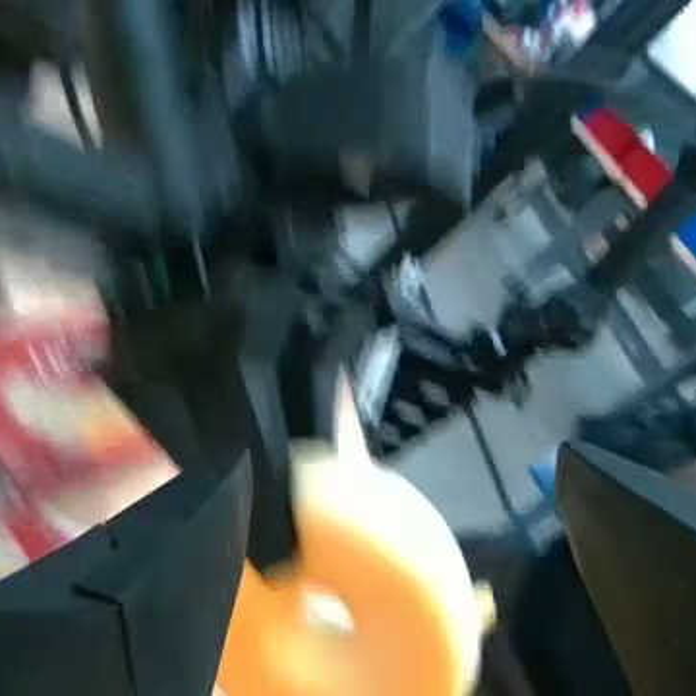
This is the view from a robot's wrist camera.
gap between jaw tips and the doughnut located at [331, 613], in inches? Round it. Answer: 3 in
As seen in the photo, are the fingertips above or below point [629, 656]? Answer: above
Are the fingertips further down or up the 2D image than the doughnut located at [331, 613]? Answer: up
